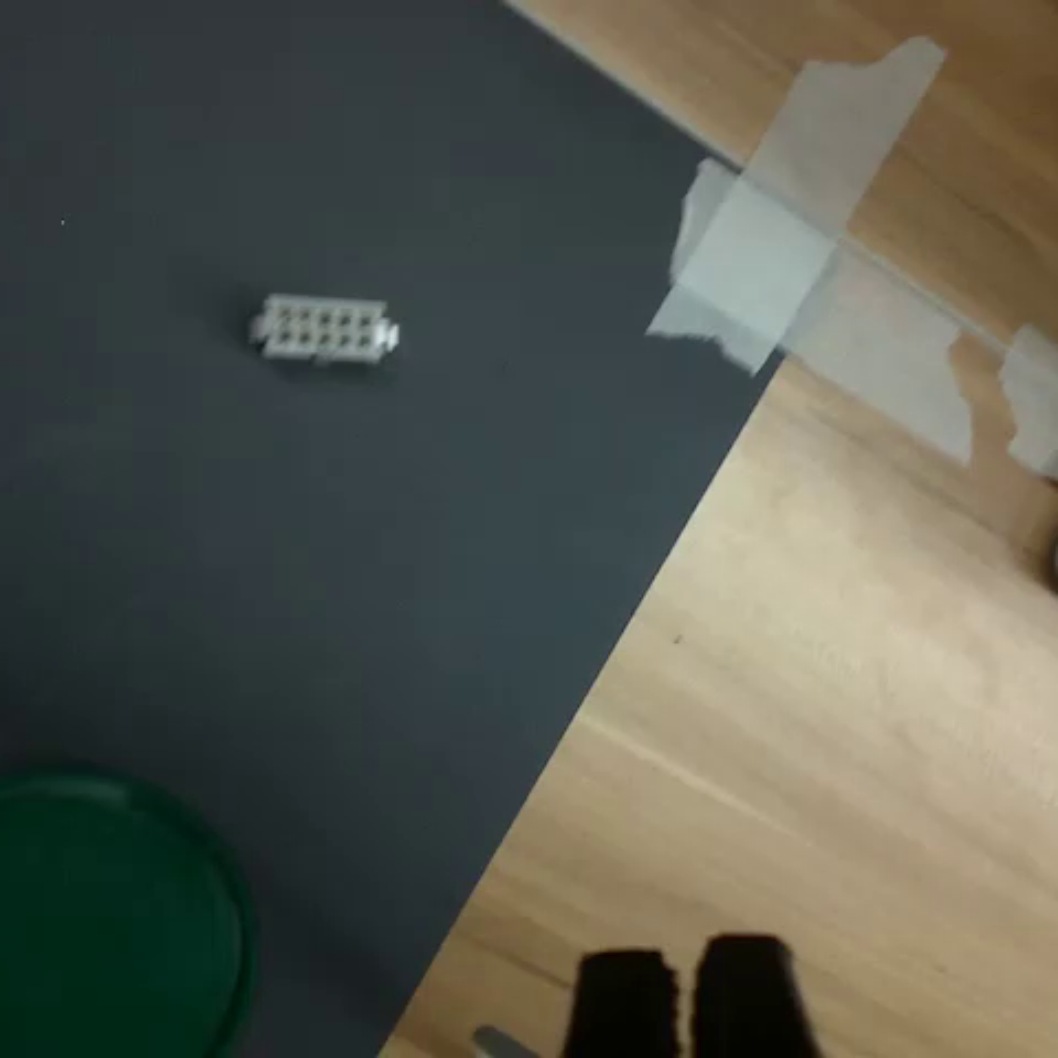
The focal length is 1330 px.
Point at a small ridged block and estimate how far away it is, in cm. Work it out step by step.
Position in the image: (329, 331)
Edges: (250, 325), (397, 336)
Apparent span = sqrt((397 - 250)^2 + (336 - 325)^2) = 147 px
Real span: about 3.1 cm
Distance from the camera = focal length * real span / apparent span = 1330 * 3.1 / 147 = 28.0 cm
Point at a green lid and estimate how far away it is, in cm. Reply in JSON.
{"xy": [65, 913], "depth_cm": 30.4}
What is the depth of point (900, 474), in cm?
34.8
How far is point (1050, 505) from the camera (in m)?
0.359
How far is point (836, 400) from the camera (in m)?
0.343
